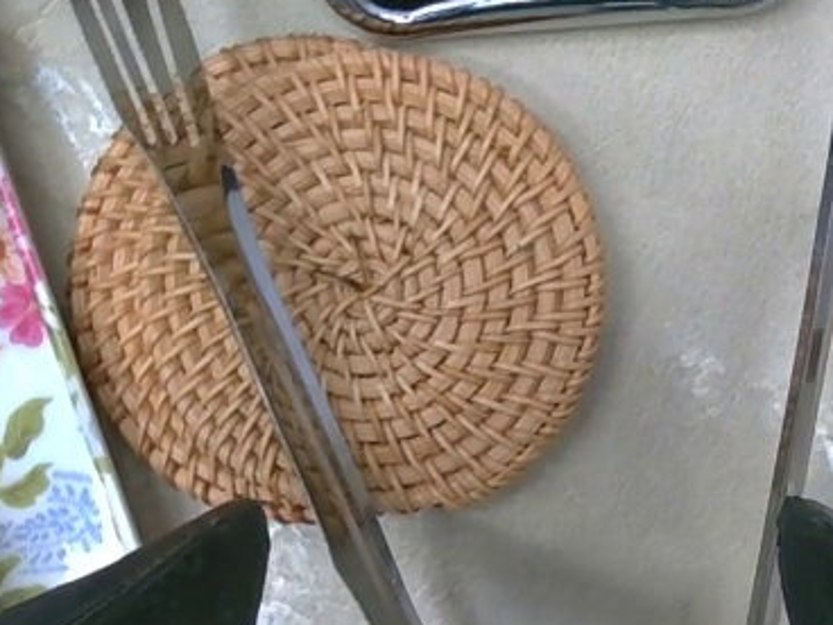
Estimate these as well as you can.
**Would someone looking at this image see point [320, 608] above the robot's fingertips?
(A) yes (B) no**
(B) no

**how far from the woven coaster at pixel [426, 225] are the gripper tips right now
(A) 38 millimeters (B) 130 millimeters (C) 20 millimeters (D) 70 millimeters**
(D) 70 millimeters

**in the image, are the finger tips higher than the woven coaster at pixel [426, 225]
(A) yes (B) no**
(B) no

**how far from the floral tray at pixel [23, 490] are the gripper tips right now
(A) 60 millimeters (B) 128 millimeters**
(B) 128 millimeters

